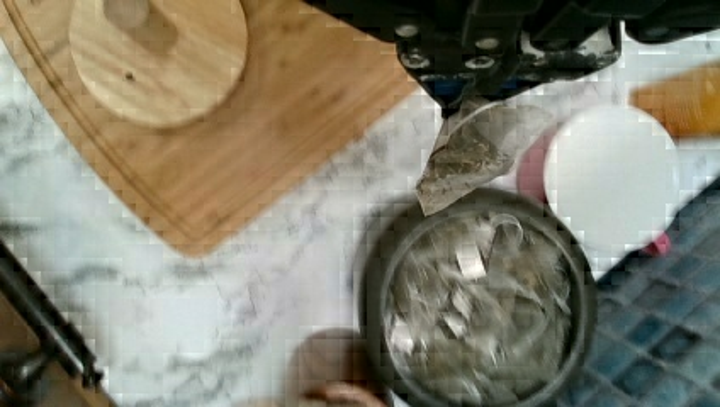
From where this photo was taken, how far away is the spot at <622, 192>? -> about 40.5 centimetres
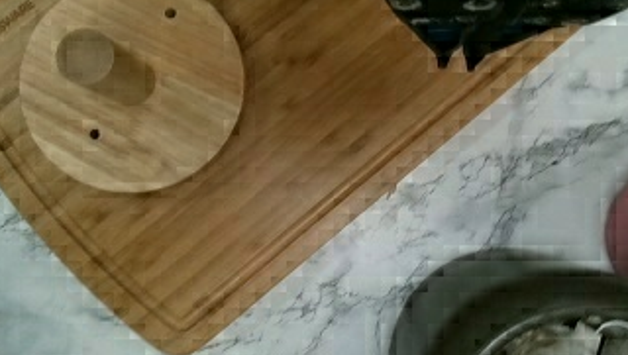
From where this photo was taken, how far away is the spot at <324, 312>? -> about 41.9 centimetres
